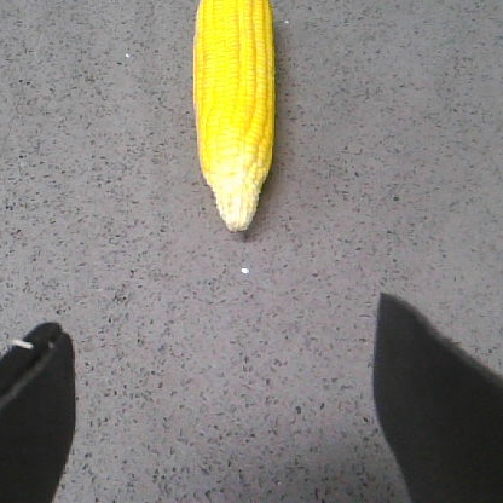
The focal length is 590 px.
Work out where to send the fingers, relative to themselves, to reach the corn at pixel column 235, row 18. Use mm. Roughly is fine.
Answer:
7mm right, 46mm up, 288mm forward.
